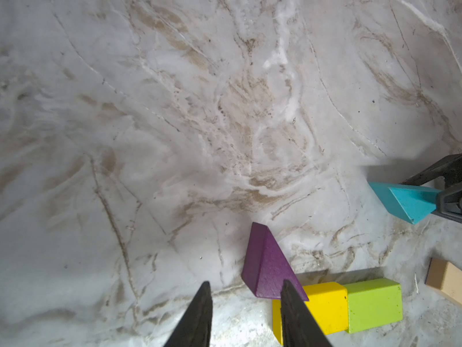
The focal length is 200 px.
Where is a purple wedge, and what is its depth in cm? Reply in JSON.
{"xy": [267, 263], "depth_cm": 12.4}
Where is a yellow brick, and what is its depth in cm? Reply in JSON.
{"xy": [327, 307], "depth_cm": 15.1}
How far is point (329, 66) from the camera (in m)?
0.188
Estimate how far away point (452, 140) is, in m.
0.234
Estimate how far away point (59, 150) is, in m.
0.121
